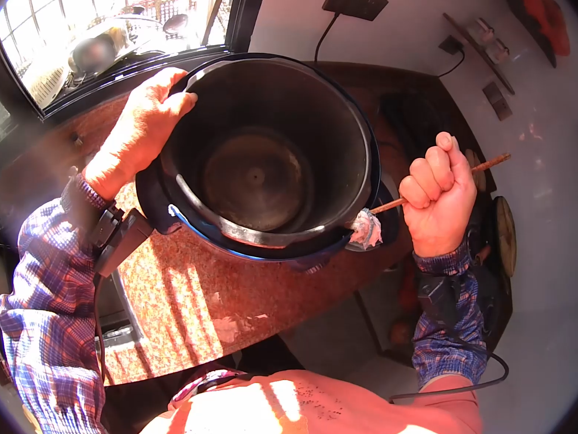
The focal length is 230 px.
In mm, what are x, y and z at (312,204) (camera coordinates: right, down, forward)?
(41, -21, 399)

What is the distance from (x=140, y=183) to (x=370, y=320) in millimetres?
1509

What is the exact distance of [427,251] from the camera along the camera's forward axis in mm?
212

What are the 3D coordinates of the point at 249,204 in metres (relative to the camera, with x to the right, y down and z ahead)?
(-0.062, -0.019, 0.349)

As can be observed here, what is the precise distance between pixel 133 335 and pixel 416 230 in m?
0.521

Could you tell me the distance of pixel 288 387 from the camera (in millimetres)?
241

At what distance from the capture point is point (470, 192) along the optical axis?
0.173 metres

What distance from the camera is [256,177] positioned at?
363 millimetres

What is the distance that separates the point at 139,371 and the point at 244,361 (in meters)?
0.374

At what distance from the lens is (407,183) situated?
208mm

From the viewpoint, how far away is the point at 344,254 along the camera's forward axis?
0.498 m

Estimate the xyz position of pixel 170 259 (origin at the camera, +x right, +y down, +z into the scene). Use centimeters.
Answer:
(-22.8, 8.5, 39.0)

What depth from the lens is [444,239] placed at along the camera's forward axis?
7.63 inches

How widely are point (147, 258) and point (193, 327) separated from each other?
0.159m

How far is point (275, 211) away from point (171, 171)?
0.661ft

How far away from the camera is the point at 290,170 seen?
389 mm

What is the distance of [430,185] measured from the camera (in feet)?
0.635
